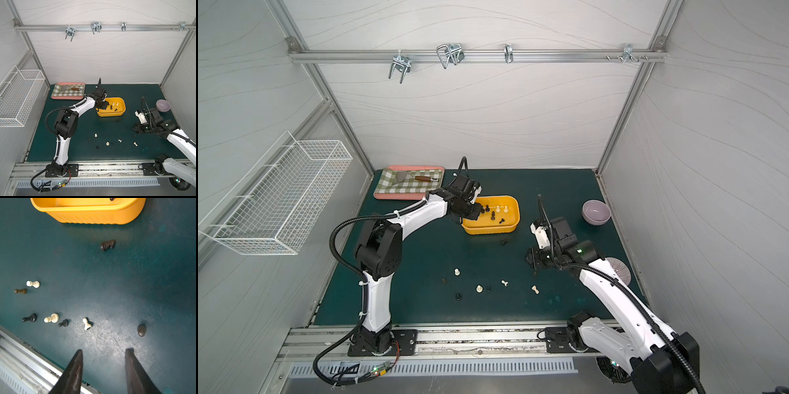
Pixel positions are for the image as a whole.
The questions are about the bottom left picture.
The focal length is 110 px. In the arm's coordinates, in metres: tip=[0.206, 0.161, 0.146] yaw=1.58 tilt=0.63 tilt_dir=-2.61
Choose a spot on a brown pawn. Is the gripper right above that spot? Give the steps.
Brown pawn: pixel (141, 330)
Where the gripper would land: (124, 325)
Error right in the picture ≈ 0.033 m
Error up in the picture ≈ 0.000 m
Picture right, in the arm's axes = (cos(yaw), sin(yaw)) = (cos(1.58), sin(1.58)) = (-0.009, 1.000)
Picture up, in the arm's axes = (-sin(yaw), cos(yaw)) = (-1.000, -0.009)
Move = error right × picture right + error up × picture up = 0.033 × (-0.009, 1.000) + 0.000 × (-1.000, -0.009) = (0.000, 0.033) m
New position = tip + move = (0.206, 0.161) + (0.000, 0.033) = (0.206, 0.194) m
Distance to move = √(0.000² + 0.033²) = 0.033 m
Lined up (within 0.02 m)? 0.033 ≥ 0.02, so no
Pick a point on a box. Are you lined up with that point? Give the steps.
Box: pixel (94, 214)
Where the gripper would land: (124, 325)
Error right in the picture ≈ -0.045 m
Error up in the picture ≈ 0.197 m
Picture right, in the arm's axes = (cos(yaw), sin(yaw)) = (cos(1.58), sin(1.58)) = (-0.009, 1.000)
Picture up, in the arm's axes = (-sin(yaw), cos(yaw)) = (-1.000, -0.009)
Move = error right × picture right + error up × picture up = -0.045 × (-0.009, 1.000) + 0.197 × (-1.000, -0.009) = (-0.197, -0.047) m
New position = tip + move = (0.206, 0.161) + (-0.197, -0.047) = (0.009, 0.114) m
Distance to move = √((-0.197)² + (-0.047)²) = 0.203 m
Lined up (within 0.02 m)? 0.203 ≥ 0.02, so no
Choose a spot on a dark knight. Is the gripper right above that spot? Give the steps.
Dark knight: pixel (108, 245)
Where the gripper would land: (124, 325)
Error right in the picture ≈ -0.031 m
Error up in the picture ≈ 0.160 m
Picture right, in the arm's axes = (cos(yaw), sin(yaw)) = (cos(1.58), sin(1.58)) = (-0.009, 1.000)
Picture up, in the arm's axes = (-sin(yaw), cos(yaw)) = (-1.000, -0.009)
Move = error right × picture right + error up × picture up = -0.031 × (-0.009, 1.000) + 0.160 × (-1.000, -0.009) = (-0.160, -0.032) m
New position = tip + move = (0.206, 0.161) + (-0.160, -0.032) = (0.046, 0.129) m
Distance to move = √((-0.160)² + (-0.032)²) = 0.163 m
Lined up (within 0.02 m)? 0.163 ≥ 0.02, so no
